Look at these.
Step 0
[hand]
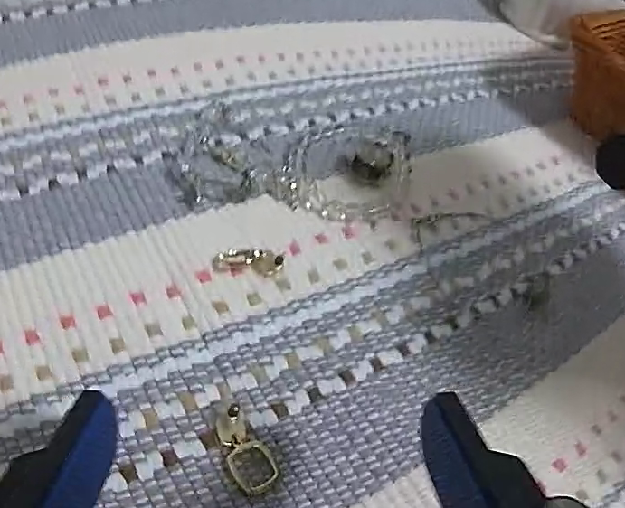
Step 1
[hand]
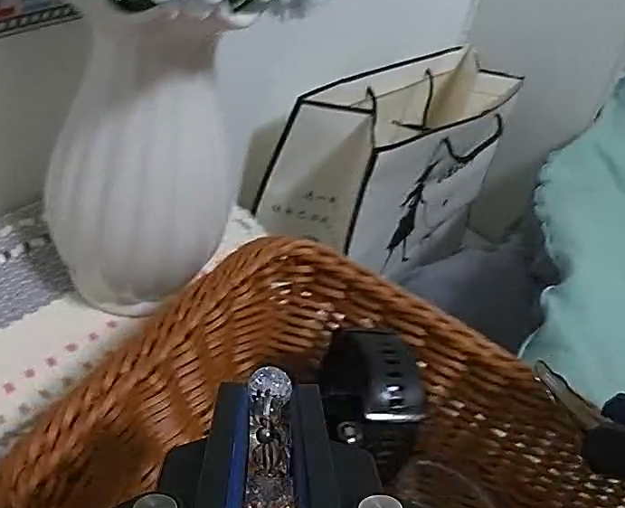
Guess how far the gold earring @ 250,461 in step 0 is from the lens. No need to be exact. 16 centimeters.
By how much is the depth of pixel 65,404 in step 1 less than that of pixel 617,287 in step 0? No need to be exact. 8 centimeters.
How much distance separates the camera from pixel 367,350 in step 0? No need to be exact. 19 centimeters.
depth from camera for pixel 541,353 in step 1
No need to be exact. 31 centimeters.
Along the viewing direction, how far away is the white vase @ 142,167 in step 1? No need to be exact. 21 centimeters.
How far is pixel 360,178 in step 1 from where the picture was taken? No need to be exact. 41 centimeters.
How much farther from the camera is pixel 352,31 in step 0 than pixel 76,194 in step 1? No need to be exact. 12 centimeters.
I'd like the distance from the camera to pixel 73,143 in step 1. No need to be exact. 21 centimeters.
